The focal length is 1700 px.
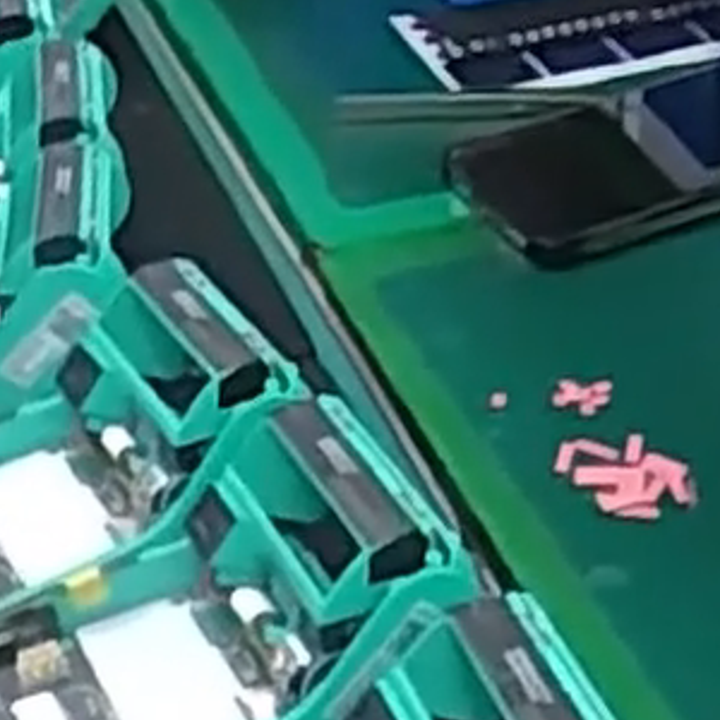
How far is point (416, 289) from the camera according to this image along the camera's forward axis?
61.7 cm

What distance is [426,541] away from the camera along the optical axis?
42.0cm

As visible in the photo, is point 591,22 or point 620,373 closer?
point 620,373

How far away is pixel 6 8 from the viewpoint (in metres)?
0.682

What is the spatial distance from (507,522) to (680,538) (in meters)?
0.051

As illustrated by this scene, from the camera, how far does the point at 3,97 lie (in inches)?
25.37

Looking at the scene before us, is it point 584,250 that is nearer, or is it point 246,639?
point 246,639

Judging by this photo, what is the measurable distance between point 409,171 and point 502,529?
0.208 meters

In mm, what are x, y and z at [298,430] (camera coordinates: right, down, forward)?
(-16, 19, 454)

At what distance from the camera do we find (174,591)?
0.474 metres

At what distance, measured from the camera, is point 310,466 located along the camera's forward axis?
0.448m

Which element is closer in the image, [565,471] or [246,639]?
[246,639]

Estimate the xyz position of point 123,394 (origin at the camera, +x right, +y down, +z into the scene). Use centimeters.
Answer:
(-7.1, 1.0, 50.5)

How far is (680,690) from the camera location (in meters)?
0.446

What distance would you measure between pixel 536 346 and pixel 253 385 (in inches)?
5.41

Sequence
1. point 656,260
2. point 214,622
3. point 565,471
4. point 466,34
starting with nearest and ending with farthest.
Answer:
point 214,622, point 565,471, point 656,260, point 466,34

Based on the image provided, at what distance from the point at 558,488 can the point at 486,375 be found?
60 millimetres

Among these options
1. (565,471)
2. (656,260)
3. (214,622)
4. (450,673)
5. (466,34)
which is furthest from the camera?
(466,34)

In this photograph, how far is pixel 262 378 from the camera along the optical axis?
47.3cm

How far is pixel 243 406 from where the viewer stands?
472mm

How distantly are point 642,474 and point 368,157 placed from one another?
22.8 cm

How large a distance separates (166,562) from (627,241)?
9.11 inches

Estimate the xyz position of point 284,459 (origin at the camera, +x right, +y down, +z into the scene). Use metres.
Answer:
(-0.021, 0.027, 0.463)
